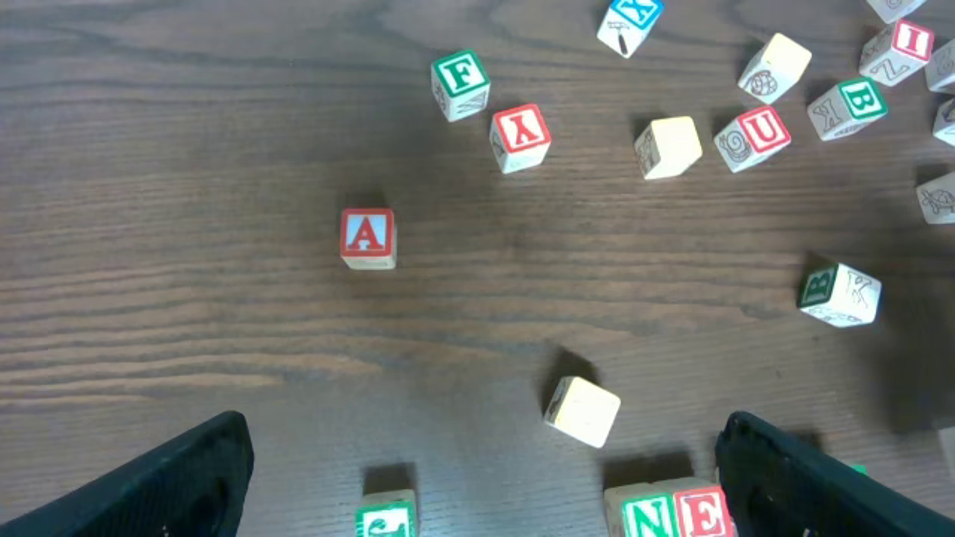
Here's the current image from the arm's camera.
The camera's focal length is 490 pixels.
Where, left or right, would the block at 778,66 be in a left-right mirrored copy of the picture?
left
Does a leftward nudge carry the pale cube at 667,146 away from the centre or toward the centre of the image?
toward the centre
